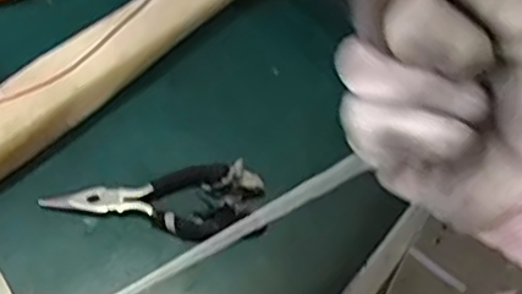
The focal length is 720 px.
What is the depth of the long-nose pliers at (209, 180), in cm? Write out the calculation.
Opposite edges: (41, 207), (244, 164)
Actual size parallel to the image plane ≈ 12.2 cm
Size in the image = sqrt((244 - 41)^2 + (207 - 164)^2) = 208 px
Distance = focal length * actual size / size in the image = 720 * 12.2 / 208 = 42.2 cm
